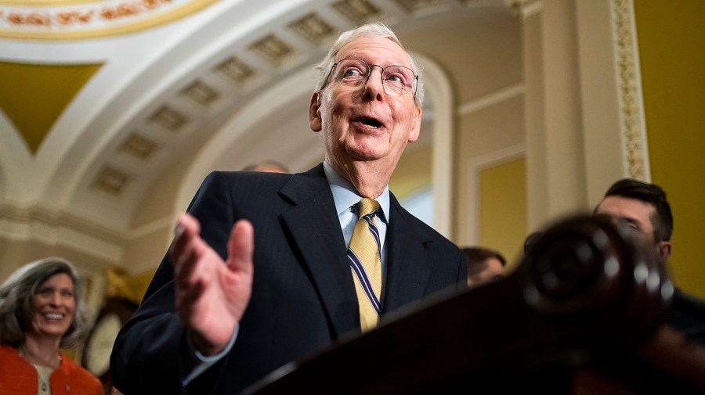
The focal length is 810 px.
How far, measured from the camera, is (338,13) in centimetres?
702

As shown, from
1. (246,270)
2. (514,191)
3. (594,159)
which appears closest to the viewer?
(246,270)

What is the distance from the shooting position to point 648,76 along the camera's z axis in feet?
11.8

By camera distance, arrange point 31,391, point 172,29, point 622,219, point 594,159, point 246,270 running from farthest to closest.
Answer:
point 172,29 > point 594,159 > point 31,391 > point 622,219 > point 246,270

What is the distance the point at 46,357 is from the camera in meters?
3.07

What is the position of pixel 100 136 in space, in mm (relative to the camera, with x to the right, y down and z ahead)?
(-2659, -645, 8500)

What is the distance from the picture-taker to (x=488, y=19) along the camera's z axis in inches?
267

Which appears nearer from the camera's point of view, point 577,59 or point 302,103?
point 577,59

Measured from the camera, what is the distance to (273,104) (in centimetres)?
808

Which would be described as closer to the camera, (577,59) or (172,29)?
(577,59)

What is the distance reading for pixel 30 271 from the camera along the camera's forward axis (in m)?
3.29

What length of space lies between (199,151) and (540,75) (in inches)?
200

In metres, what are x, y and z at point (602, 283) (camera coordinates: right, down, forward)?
(0.19, 0.07, 0.62)

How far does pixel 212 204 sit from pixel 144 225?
8045 mm

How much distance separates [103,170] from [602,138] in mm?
6506

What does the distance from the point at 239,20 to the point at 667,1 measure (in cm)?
448

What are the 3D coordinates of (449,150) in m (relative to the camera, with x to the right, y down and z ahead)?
(0.78, -0.38, 6.45)

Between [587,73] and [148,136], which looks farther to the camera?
[148,136]

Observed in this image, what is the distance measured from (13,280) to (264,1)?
173 inches

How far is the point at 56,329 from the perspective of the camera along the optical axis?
10.3 feet

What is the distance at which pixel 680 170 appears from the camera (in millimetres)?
3264

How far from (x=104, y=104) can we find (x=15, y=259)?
1.92 meters

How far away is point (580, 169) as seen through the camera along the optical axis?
12.1 feet
